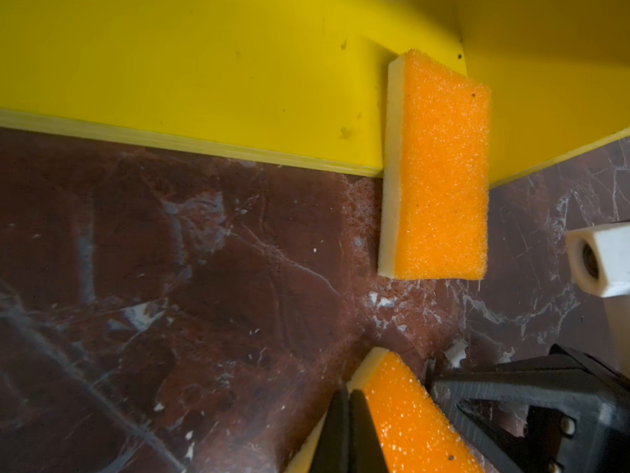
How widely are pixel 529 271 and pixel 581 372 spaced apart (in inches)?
4.43

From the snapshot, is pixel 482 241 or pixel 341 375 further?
pixel 482 241

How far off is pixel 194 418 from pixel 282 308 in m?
0.052

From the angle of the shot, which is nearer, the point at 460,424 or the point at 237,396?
the point at 237,396

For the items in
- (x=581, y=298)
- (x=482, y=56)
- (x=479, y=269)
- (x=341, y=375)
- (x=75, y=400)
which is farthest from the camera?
(x=581, y=298)

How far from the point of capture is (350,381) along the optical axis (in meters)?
0.149

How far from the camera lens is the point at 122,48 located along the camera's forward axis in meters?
0.130

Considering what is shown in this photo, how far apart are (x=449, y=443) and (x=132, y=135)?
0.642 ft

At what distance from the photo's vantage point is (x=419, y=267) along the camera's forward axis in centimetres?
15.8

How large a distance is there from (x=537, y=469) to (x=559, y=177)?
10.32 inches

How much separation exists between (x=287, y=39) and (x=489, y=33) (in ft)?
0.489

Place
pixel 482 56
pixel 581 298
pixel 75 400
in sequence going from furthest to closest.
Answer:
pixel 581 298
pixel 482 56
pixel 75 400

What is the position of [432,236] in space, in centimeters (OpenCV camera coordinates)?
(6.7, 0.0, 16.2)

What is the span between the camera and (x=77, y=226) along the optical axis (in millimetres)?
122

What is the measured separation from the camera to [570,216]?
275 millimetres

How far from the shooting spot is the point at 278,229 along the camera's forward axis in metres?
0.153

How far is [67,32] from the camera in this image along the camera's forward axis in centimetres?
12.3

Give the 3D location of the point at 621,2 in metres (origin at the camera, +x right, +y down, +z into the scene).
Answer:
(0.153, -0.109, 0.132)

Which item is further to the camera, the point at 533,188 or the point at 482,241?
the point at 533,188

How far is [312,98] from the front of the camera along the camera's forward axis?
16.2 centimetres

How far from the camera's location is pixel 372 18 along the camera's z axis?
0.190m

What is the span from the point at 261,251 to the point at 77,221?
0.225ft

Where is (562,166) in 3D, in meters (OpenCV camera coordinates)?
(0.263, -0.069, 0.287)
